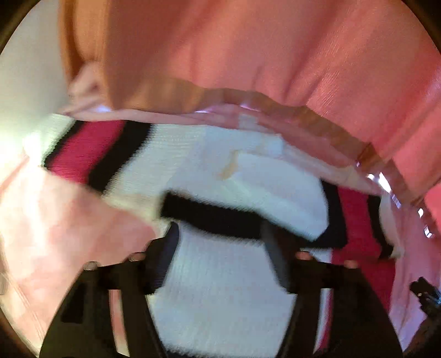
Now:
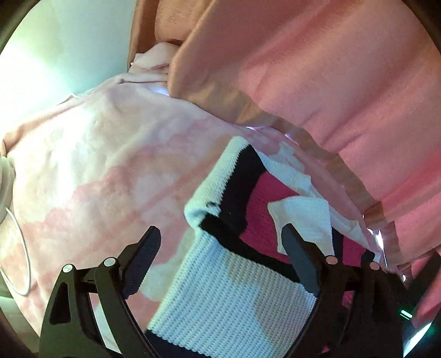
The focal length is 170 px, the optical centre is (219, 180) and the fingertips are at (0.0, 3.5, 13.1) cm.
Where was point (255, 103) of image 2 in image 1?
[194, 84]
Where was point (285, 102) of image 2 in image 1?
[223, 70]
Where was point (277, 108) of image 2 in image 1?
[219, 80]
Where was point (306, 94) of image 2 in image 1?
[240, 51]
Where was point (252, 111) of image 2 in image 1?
[195, 93]
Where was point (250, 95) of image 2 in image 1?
[187, 78]
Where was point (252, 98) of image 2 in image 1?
[189, 80]
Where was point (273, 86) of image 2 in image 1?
[204, 58]
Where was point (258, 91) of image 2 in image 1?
[192, 70]
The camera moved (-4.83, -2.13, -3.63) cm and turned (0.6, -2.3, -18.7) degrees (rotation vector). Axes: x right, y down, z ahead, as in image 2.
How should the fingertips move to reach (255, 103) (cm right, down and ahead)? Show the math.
In image 1: (194, 84)
Lens distortion: too large to triangulate
Depth ≈ 30.8 cm
Right of the camera ≈ 7.1 cm
Down from the camera ≈ -15.2 cm
Offset = (right, down, depth) - fingertips = (7.1, -15.2, 30.8) - (0.0, 3.5, 13.1) = (7.1, -18.7, 17.7) cm
Would the fingertips close on that exact spot? no
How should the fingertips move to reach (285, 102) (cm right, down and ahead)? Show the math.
In image 1: (223, 70)
Lens distortion: too large to triangulate
Depth ≈ 27.7 cm
Right of the camera ≈ 12.3 cm
Down from the camera ≈ -14.4 cm
Offset = (right, down, depth) - fingertips = (12.3, -14.4, 27.7) - (0.0, 3.5, 13.1) = (12.3, -17.9, 14.6) cm
Would the fingertips close on that exact spot? no
